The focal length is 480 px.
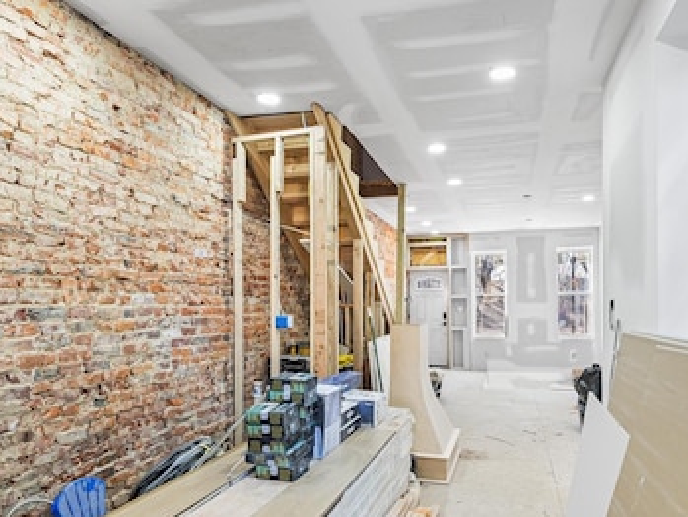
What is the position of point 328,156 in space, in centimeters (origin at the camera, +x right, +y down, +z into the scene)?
(-12, -86, 414)

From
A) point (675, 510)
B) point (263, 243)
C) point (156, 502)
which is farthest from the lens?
point (263, 243)

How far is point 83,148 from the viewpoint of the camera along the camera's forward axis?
9.10ft

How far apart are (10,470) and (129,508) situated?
1.98ft

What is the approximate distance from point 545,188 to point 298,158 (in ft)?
11.9

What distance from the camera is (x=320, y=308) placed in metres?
4.05

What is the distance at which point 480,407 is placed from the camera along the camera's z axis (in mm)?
6646

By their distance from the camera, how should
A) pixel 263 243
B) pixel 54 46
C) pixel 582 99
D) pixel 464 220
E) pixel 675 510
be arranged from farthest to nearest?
1. pixel 464 220
2. pixel 263 243
3. pixel 582 99
4. pixel 54 46
5. pixel 675 510

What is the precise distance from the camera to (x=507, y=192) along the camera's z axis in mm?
6590

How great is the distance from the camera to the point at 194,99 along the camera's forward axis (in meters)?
3.75

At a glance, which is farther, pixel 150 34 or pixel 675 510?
pixel 150 34

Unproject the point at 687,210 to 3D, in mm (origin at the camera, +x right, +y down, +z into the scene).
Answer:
(1539, -211, 2071)

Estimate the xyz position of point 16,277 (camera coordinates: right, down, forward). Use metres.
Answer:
(-1.57, 0.10, 2.36)

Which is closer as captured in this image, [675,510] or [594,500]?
[675,510]

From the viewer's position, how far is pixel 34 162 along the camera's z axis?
249 centimetres

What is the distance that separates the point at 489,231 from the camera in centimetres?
1011

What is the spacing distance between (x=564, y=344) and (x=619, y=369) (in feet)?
25.9

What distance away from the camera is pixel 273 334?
417 centimetres

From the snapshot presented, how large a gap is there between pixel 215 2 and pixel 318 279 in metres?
2.15

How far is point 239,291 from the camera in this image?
4059 millimetres

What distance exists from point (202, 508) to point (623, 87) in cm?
320

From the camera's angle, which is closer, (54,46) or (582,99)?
(54,46)

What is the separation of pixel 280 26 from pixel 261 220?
2029 mm
